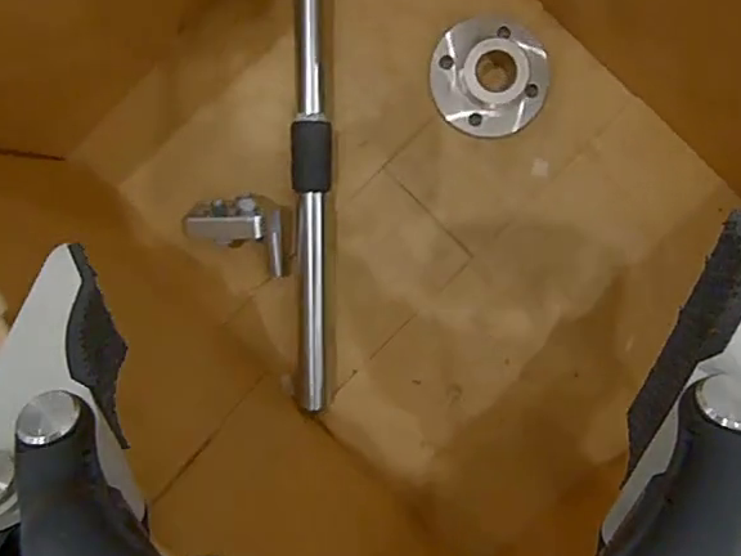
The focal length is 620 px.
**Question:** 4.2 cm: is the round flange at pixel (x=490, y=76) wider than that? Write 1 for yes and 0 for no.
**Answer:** 1

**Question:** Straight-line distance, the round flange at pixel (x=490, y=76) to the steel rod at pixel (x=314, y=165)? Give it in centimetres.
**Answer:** Estimated: 9.4 cm.

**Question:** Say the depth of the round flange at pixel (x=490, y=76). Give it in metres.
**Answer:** Maybe 0.296 m.

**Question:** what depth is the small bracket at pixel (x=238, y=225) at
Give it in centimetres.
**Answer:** Somewhere near 28.4 cm.

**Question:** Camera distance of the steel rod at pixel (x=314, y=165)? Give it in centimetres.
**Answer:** Close to 28.6 cm.

